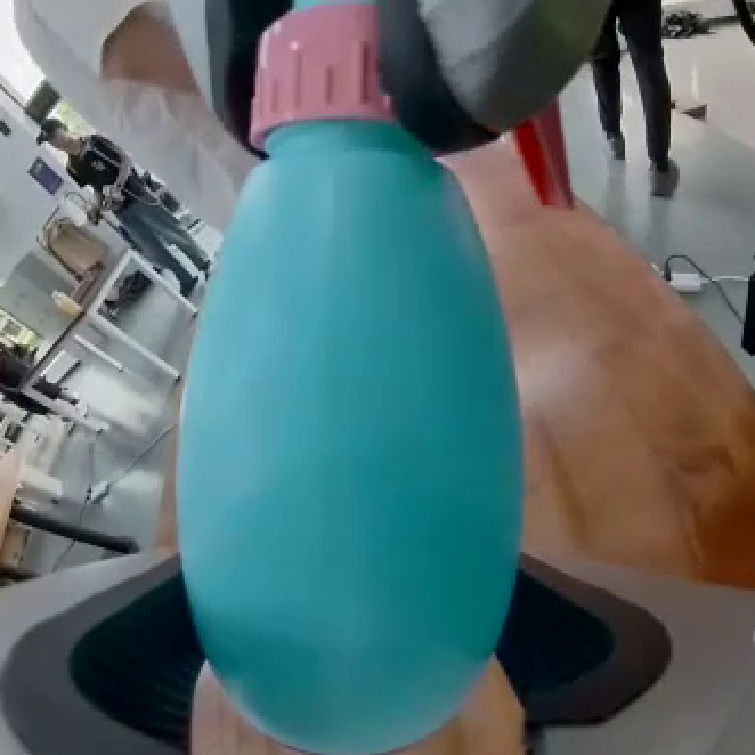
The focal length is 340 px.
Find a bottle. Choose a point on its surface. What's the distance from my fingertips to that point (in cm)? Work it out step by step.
Where the fingertips would meet: at (375, 535), depth ≈ 11.0 cm
Bottle: at (347, 423), depth ≈ 4.6 cm
Forward = object depth - fingertip depth = 4.6 - 11.0 = -6.4 cm
Right of the fingertips ≈ -0.8 cm
Down from the fingertips ≈ -4.7 cm
Distance = sqrt(forward^2 + right^2 + down^2) = sqrt((-6.4)^2 + (-0.8)^2 + (-4.7)^2) = 8.0 cm
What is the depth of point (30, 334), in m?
3.910
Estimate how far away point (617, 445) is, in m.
0.196
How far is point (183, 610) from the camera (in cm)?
6.0
